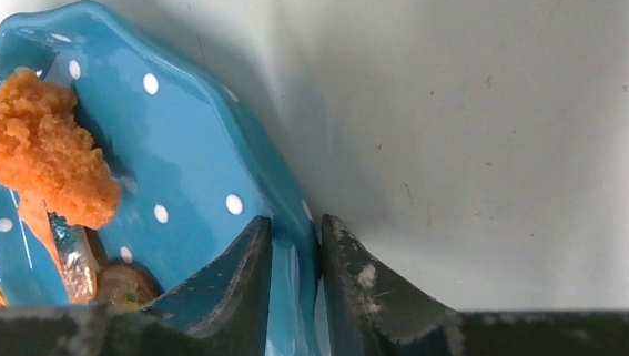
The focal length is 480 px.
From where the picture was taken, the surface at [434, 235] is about 5.3 inches away.
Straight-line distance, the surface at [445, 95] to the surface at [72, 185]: 5.1 inches.
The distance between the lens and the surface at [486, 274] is 5.1 inches.
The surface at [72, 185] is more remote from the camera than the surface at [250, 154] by 1.1 inches.
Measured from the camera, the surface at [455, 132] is 4.9 inches away.
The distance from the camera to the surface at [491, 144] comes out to 4.7 inches.
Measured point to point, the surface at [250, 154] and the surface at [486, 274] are 2.9 inches apart.
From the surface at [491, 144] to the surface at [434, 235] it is 1.2 inches.
